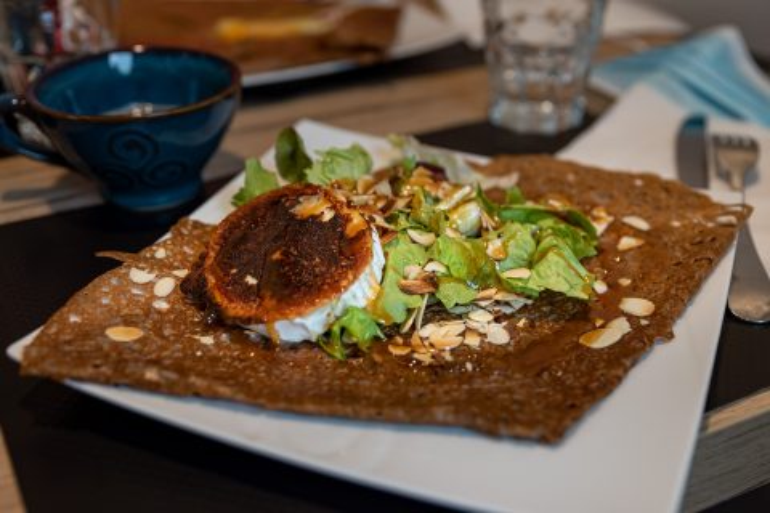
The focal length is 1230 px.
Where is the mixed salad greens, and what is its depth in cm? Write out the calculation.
Location: (435, 234)
Edge pixels: (243, 186), (592, 276)
Size in the image = √((592 - 243)² + (276 - 186)²) = 360 px
Actual size ≈ 14.6 cm
Depth = focal length × actual size / size in the image = 1230 × 14.6 / 360 = 49.9 cm
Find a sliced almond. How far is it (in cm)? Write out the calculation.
Location: (605, 334)
Edge pixels: (583, 343), (629, 324)
Size in the image = √((629 - 583)² + (343 - 324)²) = 50 px
Actual size ≈ 1.9 cm
Depth = focal length × actual size / size in the image = 1230 × 1.9 / 50 = 46.7 cm
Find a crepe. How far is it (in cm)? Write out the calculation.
Location: (387, 382)
Edge pixels: (21, 369), (708, 273)
Size in the image = √((708 - 21)² + (369 - 273)²) = 694 px
Actual size ≈ 25.8 cm
Depth = focal length × actual size / size in the image = 1230 × 25.8 / 694 = 45.7 cm
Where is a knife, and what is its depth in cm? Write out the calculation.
Location: (693, 153)
Edge pixels: (692, 116), (697, 188)
Size in the image = √((697 - 692)² + (188 - 116)²) = 72 px
Actual size ≈ 3.9 cm
Depth = focal length × actual size / size in the image = 1230 × 3.9 / 72 = 66.6 cm
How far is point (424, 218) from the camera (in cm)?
49.9
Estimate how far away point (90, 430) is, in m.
0.445
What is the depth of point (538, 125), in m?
0.720
